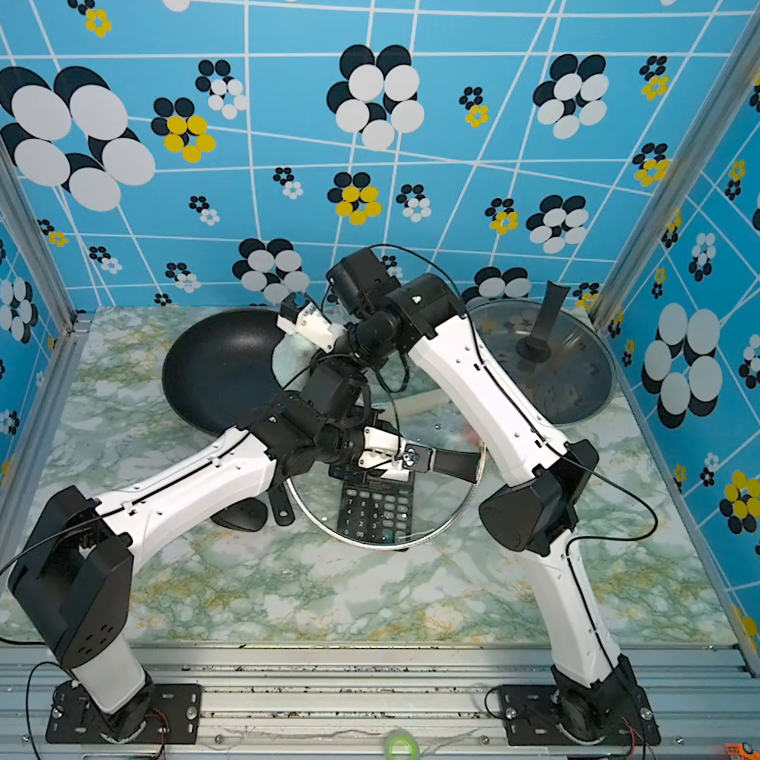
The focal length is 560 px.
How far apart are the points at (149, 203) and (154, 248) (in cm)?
10.5
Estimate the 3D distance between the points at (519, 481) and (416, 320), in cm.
19.3
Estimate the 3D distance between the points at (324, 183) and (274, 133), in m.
0.131
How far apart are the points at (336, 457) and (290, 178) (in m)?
0.567
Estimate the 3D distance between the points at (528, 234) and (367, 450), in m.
0.653
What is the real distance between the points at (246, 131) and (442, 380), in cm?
59.8
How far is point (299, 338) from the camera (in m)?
0.751
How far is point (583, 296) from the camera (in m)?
1.230
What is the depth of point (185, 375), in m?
1.054
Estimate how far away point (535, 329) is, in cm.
101.0
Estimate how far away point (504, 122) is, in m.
0.938
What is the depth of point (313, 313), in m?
0.738
